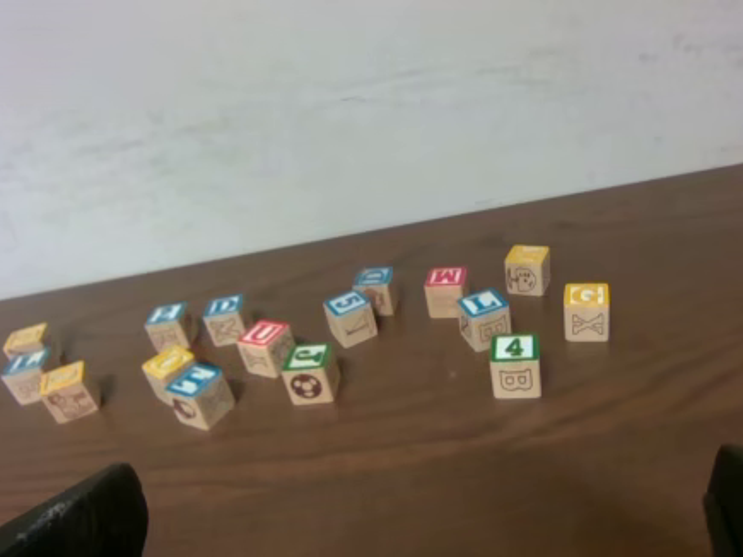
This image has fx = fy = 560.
Give your best guess for how wide the wooden cube at column 528, row 257 is. Use centimeters. No need to be exact. Write numbers in words.

Three centimetres.

Could a parallel gripper set to 4 centimetres close around the block at column 516, row 351?

Yes.

In this picture, how far from the camera is the wooden cube at column 528, row 257, in centimeters? No need to be exact. Write numbers in words.

Forty-five centimetres.

